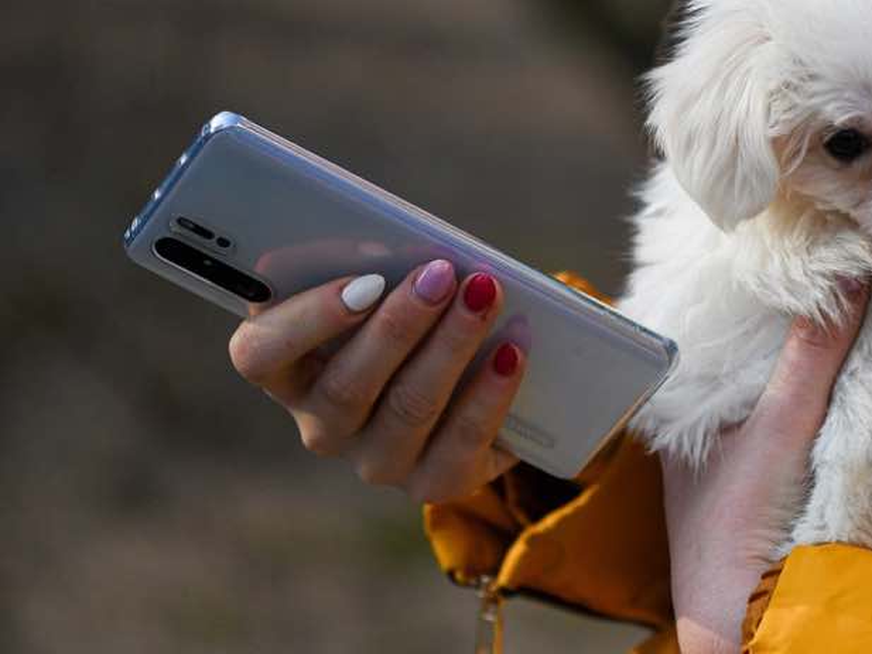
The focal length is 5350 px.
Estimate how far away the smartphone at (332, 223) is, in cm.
166.6
